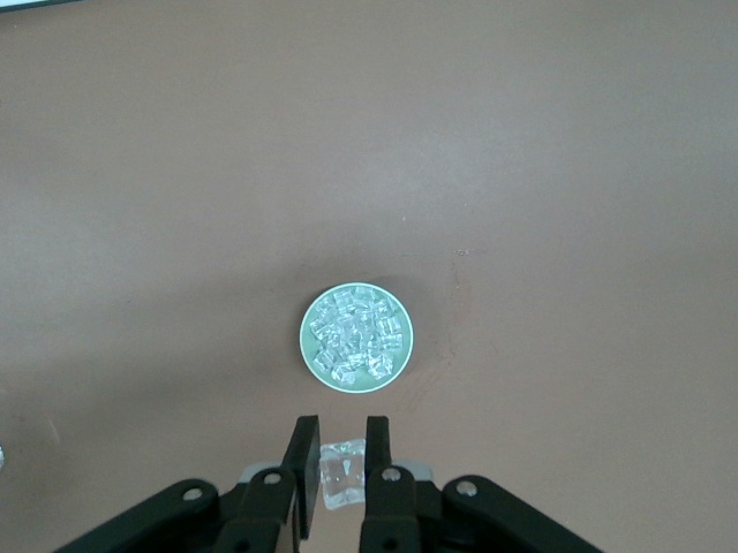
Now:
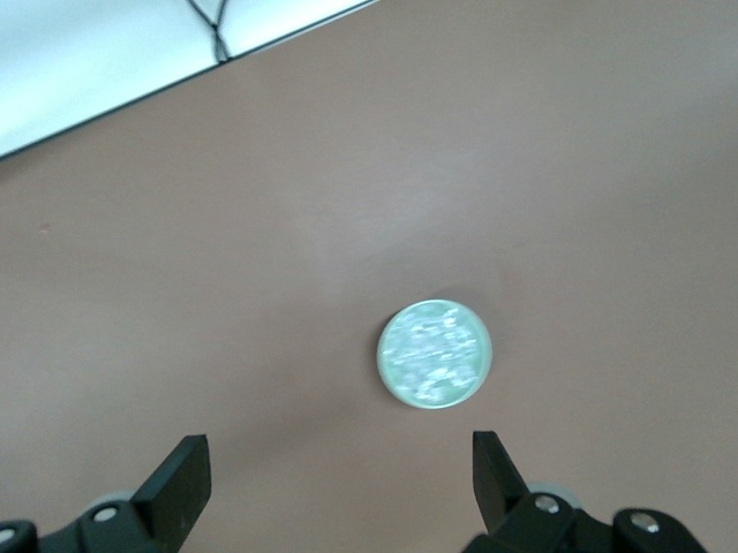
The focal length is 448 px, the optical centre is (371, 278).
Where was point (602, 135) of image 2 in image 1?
[599, 161]
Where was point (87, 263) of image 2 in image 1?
[33, 152]
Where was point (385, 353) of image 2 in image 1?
[310, 324]
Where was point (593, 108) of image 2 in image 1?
[598, 130]
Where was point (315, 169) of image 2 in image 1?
[289, 118]
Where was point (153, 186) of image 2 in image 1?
[119, 90]
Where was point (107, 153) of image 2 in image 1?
[77, 42]
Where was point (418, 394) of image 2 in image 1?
[332, 373]
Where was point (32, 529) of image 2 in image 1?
on the gripper
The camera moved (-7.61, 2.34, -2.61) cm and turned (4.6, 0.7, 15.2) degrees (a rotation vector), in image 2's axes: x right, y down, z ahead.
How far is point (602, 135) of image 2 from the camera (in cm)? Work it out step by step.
In image 1: (599, 161)
Lens distortion: small
With the camera's turn undone = (599, 161) rotated by (-4.6, -0.7, -15.2) degrees = (554, 146)
Shift in x = 554 - 602 = -48 px
Pixels from centre = 554 - 371 = 183 px
Depth = (focal length × move right - pixels from centre × move ahead) / shift = (448 × (-7.61) - 183 × (-2.61)) / (-48) = (-3409.28 - (-477.63)) / (-48) = -2931.65 / (-48) = 61.1 cm
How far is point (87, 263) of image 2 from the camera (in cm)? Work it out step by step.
In image 1: (33, 152)
Lens distortion: small
With the camera's turn undone = (33, 152) rotated by (-4.6, -0.7, -15.2) degrees = (12, 281)
Shift in x = 12 - 87 = -75 px
Pixels from centre = 12 - 371 = -359 px
Depth = (focal length × move right - pixels from centre × move ahead) / shift = (448 × (-7.61) - (-359) × (-2.61)) / (-75) = (-3409.28 - 936.99) / (-75) = -4346.27 / (-75) = 58.0 cm
